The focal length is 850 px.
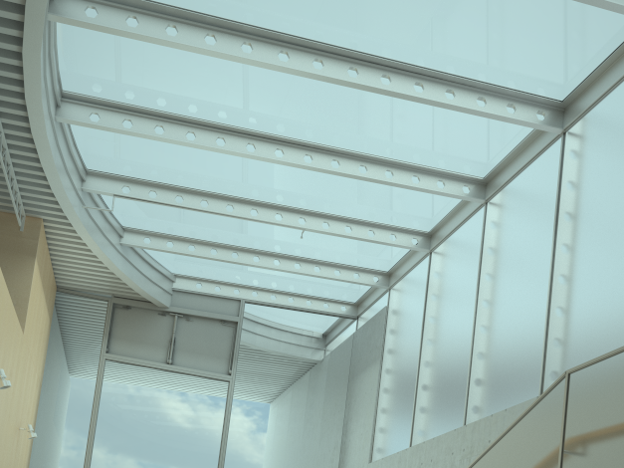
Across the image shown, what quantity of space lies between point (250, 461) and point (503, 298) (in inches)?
241

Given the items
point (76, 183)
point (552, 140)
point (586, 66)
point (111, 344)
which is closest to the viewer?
point (586, 66)

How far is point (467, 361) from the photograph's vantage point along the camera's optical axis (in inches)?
366

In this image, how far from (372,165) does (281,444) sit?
18.4ft

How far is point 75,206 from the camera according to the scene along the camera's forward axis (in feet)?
34.1

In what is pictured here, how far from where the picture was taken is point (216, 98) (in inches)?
350

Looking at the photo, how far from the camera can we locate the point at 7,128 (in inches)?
345

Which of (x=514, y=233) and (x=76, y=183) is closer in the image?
(x=514, y=233)

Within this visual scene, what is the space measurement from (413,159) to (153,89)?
2.72 metres

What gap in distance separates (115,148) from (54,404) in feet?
15.5

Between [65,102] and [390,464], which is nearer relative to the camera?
[65,102]

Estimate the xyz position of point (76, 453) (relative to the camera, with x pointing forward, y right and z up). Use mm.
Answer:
(12720, -3585, -3218)

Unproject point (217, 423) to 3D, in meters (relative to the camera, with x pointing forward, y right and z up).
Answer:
(13.38, -1.54, -2.91)

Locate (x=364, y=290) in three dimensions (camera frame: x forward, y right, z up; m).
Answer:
(13.93, 0.83, -0.87)

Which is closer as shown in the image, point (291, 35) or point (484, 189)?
point (291, 35)

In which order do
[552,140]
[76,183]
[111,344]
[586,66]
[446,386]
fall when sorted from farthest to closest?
[111,344]
[76,183]
[446,386]
[552,140]
[586,66]

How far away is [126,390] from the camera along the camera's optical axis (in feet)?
43.5

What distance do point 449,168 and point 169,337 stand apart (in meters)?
5.93

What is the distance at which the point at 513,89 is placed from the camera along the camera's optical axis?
27.0ft

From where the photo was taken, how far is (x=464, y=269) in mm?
10098

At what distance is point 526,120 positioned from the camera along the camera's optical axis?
8.27 metres

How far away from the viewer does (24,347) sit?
1046 cm

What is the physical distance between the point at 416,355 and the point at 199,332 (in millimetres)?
4245
